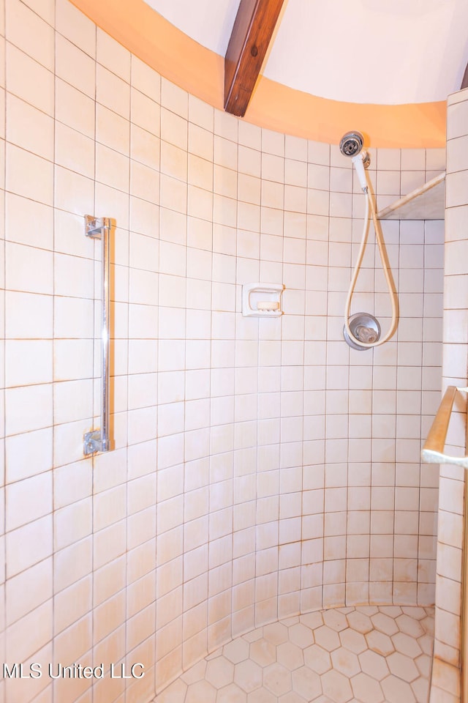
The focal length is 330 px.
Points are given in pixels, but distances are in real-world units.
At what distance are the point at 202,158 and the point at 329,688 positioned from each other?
221 centimetres

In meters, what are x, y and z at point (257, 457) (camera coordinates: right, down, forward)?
(0.11, 0.51, 1.62)

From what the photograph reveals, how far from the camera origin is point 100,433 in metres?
1.06

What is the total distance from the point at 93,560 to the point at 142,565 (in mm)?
231

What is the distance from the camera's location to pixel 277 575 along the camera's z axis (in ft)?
5.49

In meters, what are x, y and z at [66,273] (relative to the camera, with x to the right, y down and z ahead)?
(-0.51, -0.23, 1.00)

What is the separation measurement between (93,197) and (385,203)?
140cm

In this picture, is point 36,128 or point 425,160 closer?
point 36,128

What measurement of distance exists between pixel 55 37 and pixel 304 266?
1.20m

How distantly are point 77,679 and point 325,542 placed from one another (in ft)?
3.94

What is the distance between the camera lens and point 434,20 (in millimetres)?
1462

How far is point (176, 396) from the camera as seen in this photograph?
4.48 feet

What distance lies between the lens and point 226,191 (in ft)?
4.80

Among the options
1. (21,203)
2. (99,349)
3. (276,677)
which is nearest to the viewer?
(21,203)

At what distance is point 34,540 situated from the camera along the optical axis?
94 centimetres

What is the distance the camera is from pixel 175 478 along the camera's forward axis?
137 centimetres

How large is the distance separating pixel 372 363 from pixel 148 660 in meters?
1.62

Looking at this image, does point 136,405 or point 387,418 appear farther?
point 387,418

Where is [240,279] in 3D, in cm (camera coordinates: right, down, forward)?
(3, -33, 153)

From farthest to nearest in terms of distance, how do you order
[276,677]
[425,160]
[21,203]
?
1. [425,160]
2. [276,677]
3. [21,203]

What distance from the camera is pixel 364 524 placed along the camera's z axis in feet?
5.84

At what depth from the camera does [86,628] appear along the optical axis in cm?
109

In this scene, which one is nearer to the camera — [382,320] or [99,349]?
[99,349]
